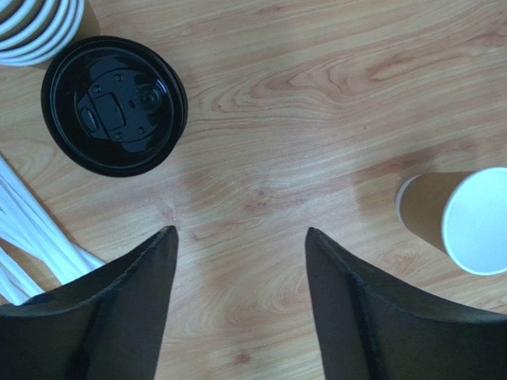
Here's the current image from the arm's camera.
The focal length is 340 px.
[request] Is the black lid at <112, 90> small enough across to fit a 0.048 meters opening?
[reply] no
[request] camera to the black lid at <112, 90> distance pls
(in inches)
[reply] 9.3 inches
